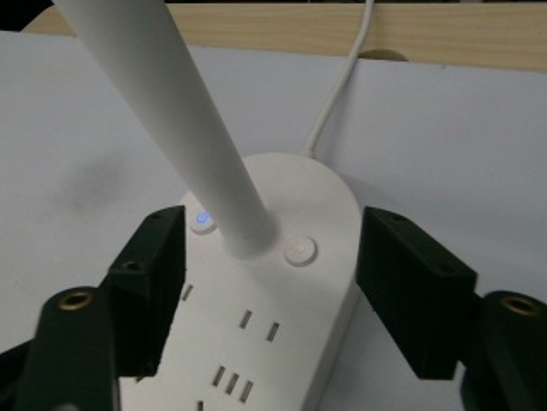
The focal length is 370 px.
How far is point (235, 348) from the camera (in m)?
0.148
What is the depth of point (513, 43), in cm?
22.8
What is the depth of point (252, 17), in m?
0.356
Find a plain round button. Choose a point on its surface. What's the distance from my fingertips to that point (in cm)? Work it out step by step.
Where the fingertips would meet: at (264, 227), depth ≈ 11.2 cm
Plain round button: at (299, 252), depth ≈ 15.9 cm
Ahead = object depth − fingertip depth = 15.9 − 11.2 = 4.7 cm
Right of the fingertips ≈ 1.9 cm
Down from the fingertips ≈ 1.4 cm
Total distance = √(ahead² + right² + down²) = √(4.7² + 1.9² + 1.4²) = 5.3 cm
